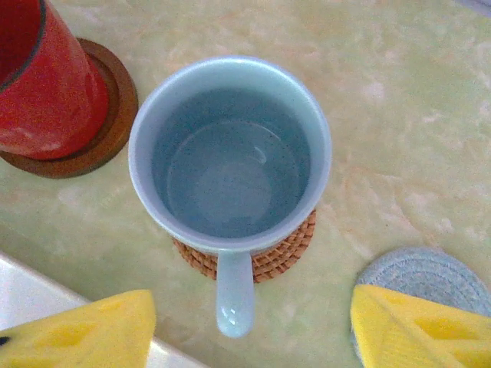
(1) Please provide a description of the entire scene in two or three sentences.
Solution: A light blue mug rests on a brown woven coaster on a pale green, marbled surface, with its handle directed towards the bottom of the view. A red cup stands on a brown coaster at the upper left, and a round grey coaster lies at the lower right. Two yellow gripper fingers are visible at the lower corners, and a white object occupies part of the lower left.
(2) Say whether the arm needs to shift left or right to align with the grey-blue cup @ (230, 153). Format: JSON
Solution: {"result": "left"}
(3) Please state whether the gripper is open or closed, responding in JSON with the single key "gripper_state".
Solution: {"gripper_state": "open"}
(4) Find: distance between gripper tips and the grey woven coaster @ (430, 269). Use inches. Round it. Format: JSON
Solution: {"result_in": 7}
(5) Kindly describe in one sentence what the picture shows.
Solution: The picture shows a light blue mug on a woven coaster, viewed from above, with a red cup and another coaster nearby on a marbled surface.
